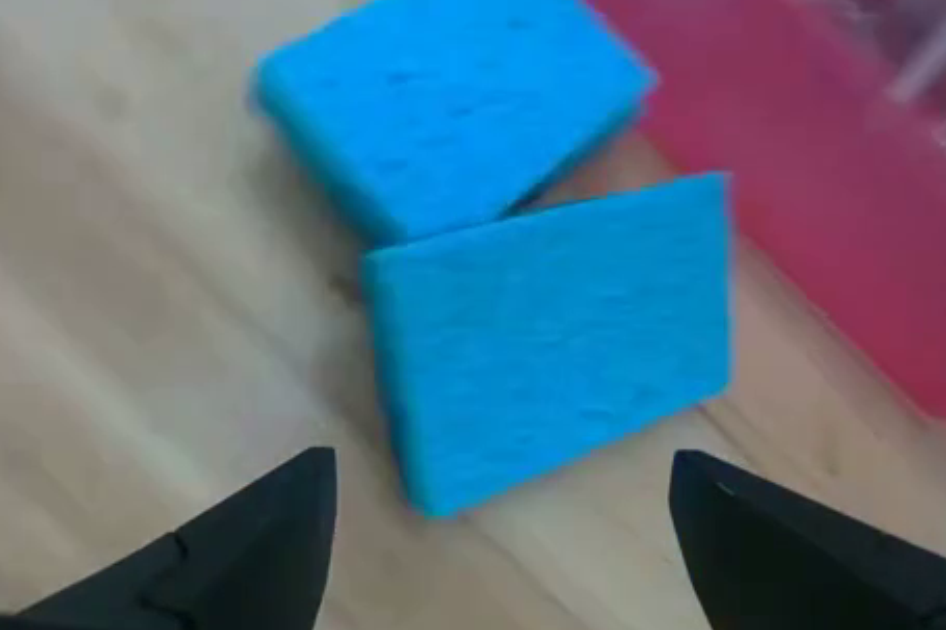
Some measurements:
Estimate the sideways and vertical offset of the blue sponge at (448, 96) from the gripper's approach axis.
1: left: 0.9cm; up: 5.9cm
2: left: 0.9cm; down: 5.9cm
1
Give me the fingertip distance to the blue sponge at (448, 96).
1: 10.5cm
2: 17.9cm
1
